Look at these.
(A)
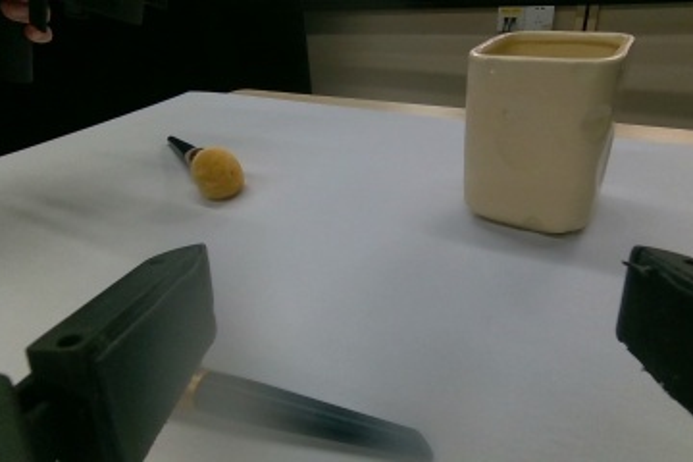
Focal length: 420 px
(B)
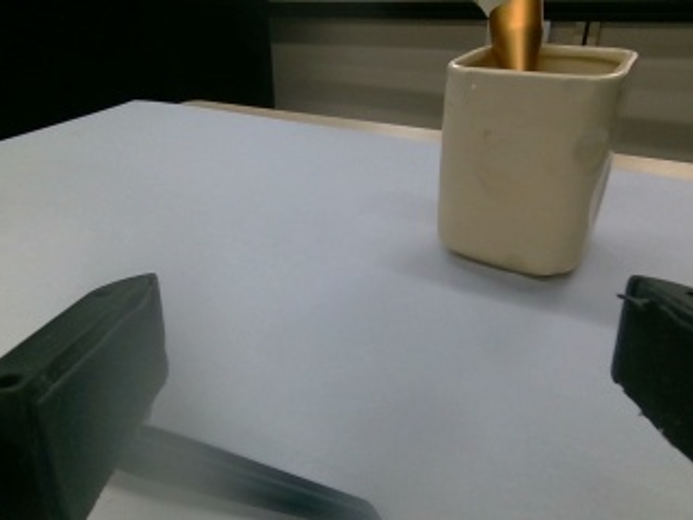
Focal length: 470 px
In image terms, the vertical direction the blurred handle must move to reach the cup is up.
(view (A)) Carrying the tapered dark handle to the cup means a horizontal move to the right in the frame.
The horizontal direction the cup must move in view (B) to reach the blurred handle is left.
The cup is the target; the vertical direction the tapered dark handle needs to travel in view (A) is up.
